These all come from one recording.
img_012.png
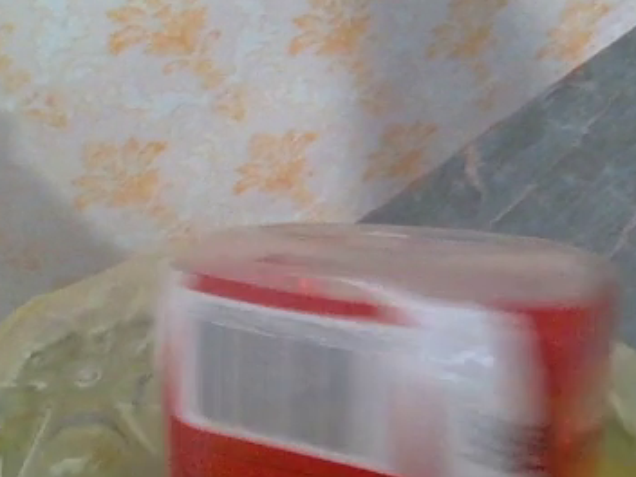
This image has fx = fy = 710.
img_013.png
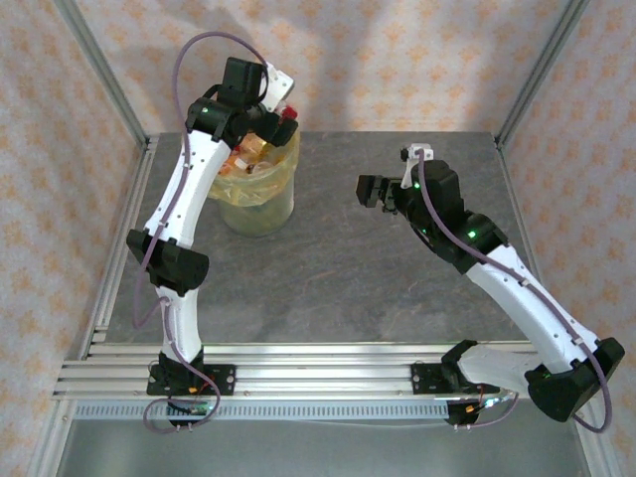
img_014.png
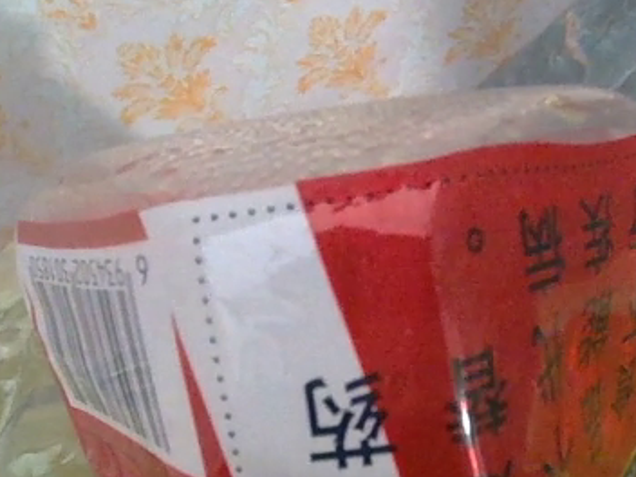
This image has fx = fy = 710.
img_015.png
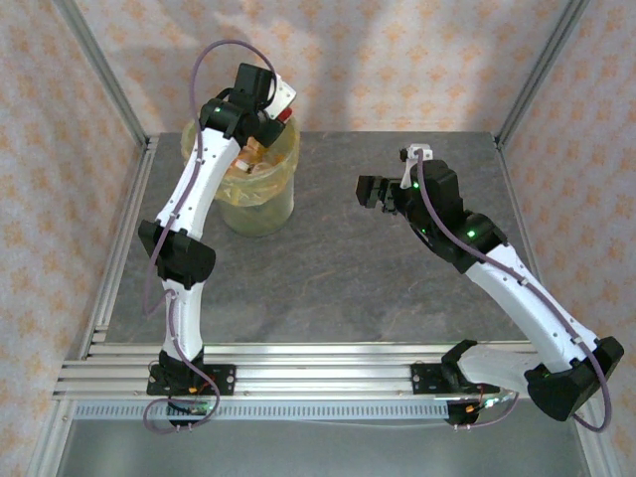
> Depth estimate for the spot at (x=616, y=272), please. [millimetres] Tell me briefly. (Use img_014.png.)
Roughly 66mm from the viewpoint.
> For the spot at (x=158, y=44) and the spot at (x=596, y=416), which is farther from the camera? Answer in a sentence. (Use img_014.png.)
The spot at (x=158, y=44) is further away.
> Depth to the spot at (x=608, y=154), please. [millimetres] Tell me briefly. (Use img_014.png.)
Somewhere near 63mm.
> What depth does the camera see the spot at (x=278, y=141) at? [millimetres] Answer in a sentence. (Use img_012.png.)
It's 433mm away.
